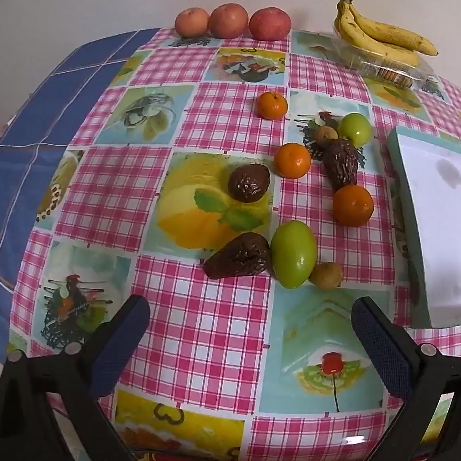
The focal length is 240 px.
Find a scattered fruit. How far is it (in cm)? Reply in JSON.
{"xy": [293, 253], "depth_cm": 17.6}
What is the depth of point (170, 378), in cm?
16.2
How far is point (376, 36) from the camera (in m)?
0.274
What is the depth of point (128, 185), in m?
0.233
